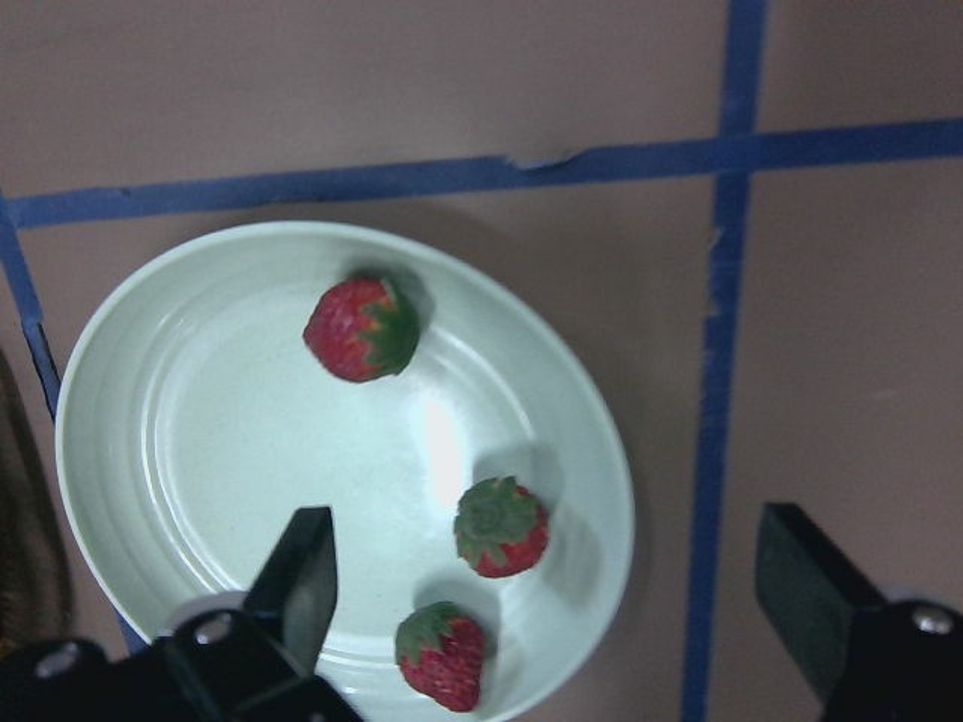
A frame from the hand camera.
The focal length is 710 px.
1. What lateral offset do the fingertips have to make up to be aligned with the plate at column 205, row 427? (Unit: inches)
left: 4.5
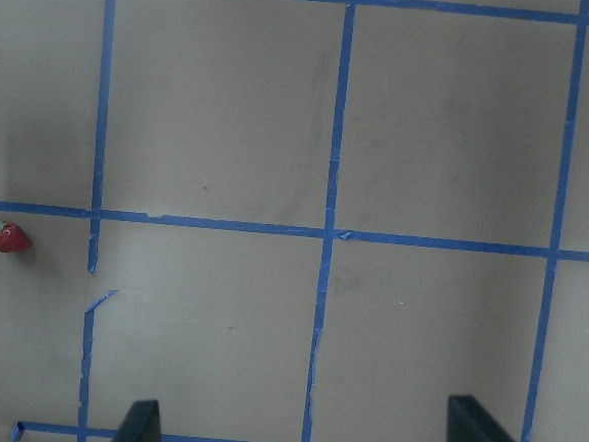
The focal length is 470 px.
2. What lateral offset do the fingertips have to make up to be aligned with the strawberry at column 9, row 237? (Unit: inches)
left: 10.6
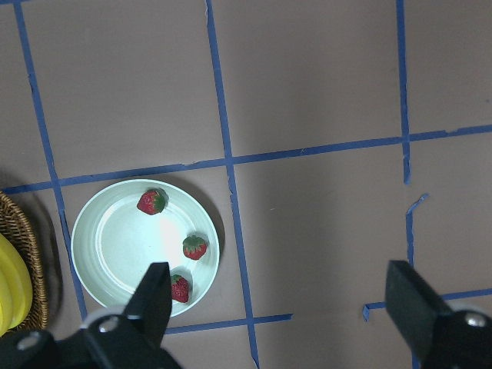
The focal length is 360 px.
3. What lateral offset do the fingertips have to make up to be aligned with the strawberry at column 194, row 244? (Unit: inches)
left: 3.7
